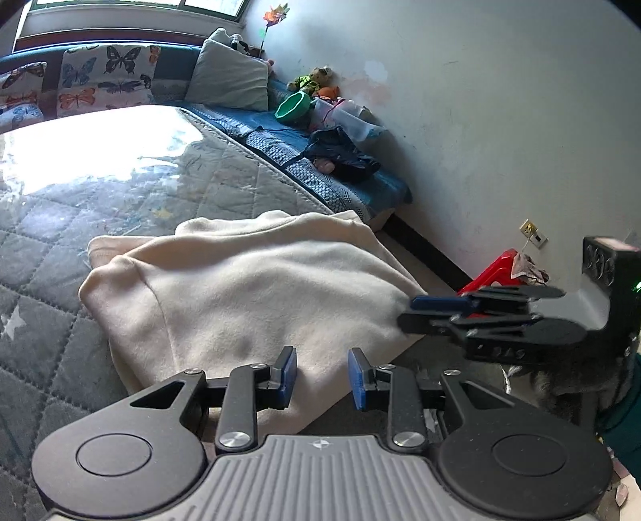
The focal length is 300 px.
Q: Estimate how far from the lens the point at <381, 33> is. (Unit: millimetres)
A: The depth is 1456 mm.
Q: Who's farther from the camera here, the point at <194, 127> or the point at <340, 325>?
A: The point at <194, 127> sits farther back.
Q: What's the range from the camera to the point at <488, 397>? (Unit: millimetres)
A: Close to 78 mm.
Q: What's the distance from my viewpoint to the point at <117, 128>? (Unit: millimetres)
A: The point at <117, 128> sits about 323 mm away.
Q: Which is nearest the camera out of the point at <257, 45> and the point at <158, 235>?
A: The point at <158, 235> is nearer the lens.
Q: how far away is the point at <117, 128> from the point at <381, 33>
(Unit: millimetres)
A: About 1959 mm apart.
